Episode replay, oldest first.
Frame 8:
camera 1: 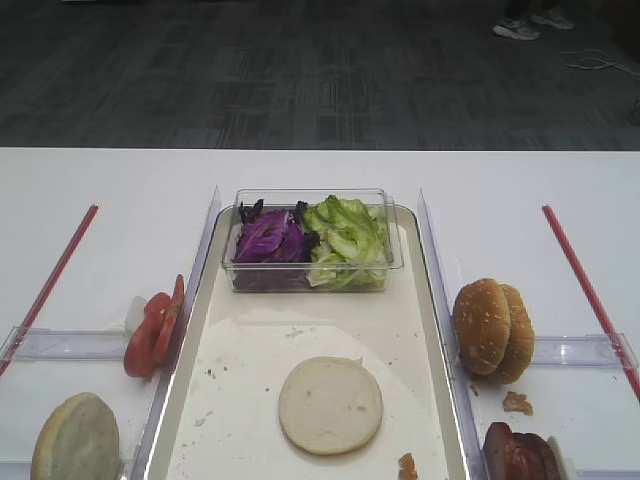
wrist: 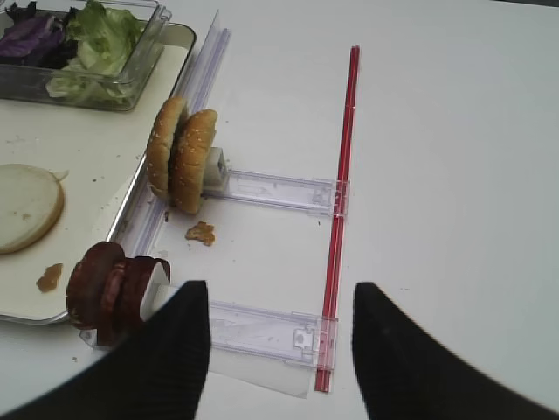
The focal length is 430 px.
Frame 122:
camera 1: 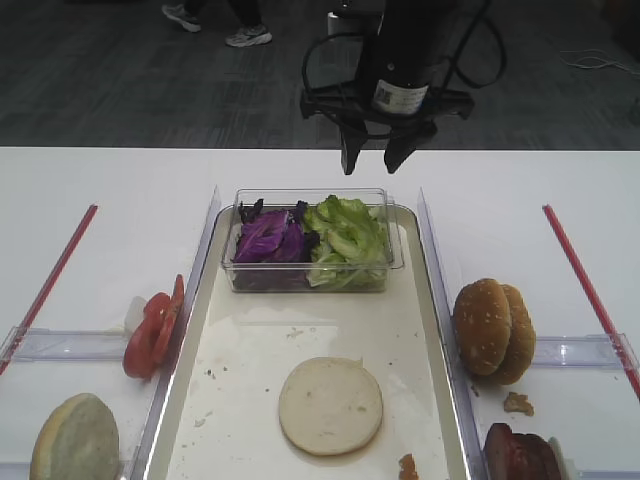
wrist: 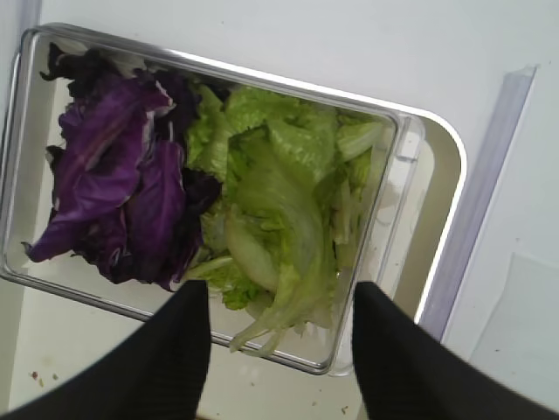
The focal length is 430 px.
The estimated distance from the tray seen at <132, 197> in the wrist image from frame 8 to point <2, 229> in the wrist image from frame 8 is 0.104 m.
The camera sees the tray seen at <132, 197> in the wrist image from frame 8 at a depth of 0.386 m.
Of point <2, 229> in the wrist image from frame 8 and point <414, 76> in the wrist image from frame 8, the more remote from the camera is point <414, 76> in the wrist image from frame 8.
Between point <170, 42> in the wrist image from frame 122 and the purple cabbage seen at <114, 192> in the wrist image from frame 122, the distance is 0.093 m.
